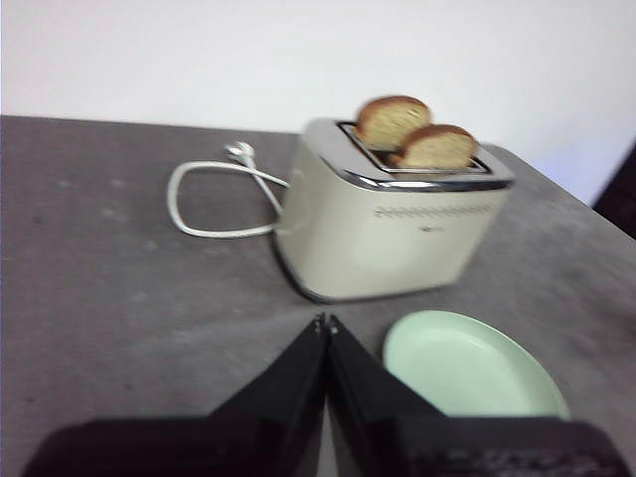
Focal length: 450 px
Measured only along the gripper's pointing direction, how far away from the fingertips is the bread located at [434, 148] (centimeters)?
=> 35.6 cm
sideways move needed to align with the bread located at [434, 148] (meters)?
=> right: 0.113 m
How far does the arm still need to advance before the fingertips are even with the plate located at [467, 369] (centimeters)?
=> 31.0 cm
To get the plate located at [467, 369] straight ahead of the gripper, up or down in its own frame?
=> down
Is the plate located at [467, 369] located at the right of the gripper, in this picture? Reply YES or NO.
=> YES
